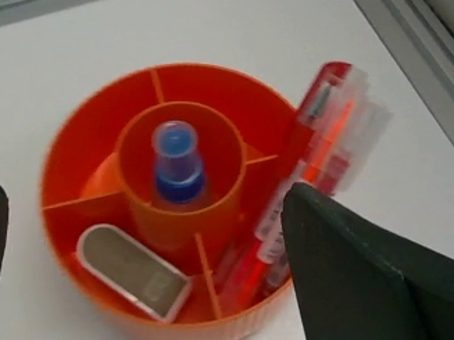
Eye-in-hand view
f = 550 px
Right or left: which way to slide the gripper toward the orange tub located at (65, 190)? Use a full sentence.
Relative to the gripper, the orange tub located at (65, 190) is on the left.

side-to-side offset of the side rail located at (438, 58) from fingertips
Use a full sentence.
I need to move sideways to line up with the side rail located at (438, 58), and the move is 23.6 centimeters right.

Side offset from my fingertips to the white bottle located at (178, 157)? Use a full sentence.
Seen from the wrist camera, the white bottle located at (178, 157) is offset from the fingertips by 1.3 centimeters right.

